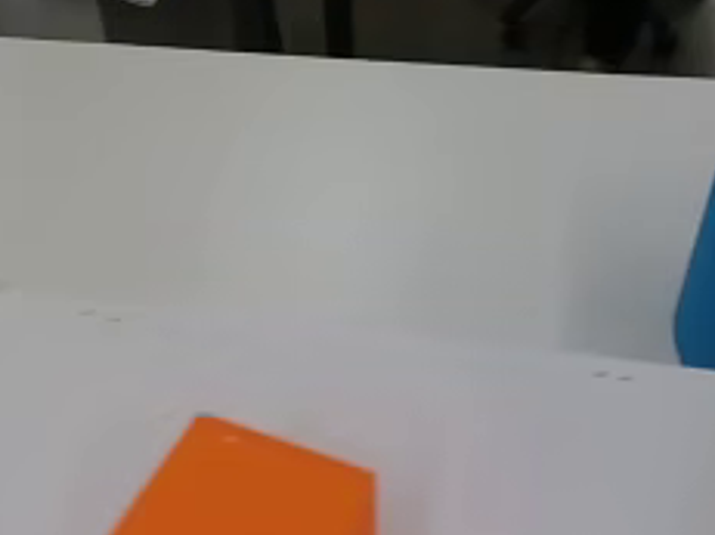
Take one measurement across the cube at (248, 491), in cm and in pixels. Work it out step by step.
Physical span ≈ 5.8 cm
Endpoints: (140, 491), (376, 491)
Span in pixels = 376 − 140 = 236 px
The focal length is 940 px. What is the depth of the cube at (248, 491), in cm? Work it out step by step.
Distance = focal length × physical span ÷ span in pixels = 940 × 5.8 ÷ 236 = 23.1 cm
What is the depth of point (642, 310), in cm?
56.6
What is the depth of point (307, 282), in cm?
57.8
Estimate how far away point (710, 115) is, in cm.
71.2
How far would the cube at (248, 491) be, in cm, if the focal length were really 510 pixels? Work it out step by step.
Distance = focal length × physical span ÷ span in pixels = 510 × 5.8 ÷ 236 = 12.5 cm
